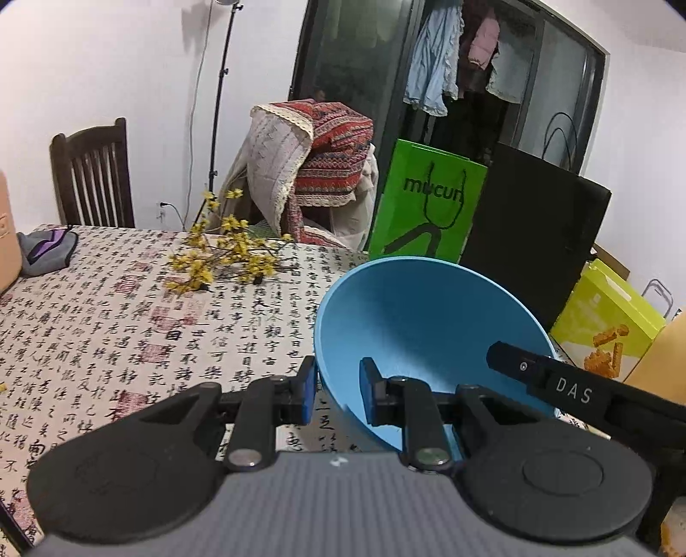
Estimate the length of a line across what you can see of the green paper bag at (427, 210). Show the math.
True size ≈ 19.4 cm
Endpoints: (381, 197), (471, 222)
Size in pixels = √((471 − 381)² + (222 − 197)²) = 93 px
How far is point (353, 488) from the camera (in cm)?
5.1
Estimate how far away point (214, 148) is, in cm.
157.0
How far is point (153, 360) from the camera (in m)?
0.370
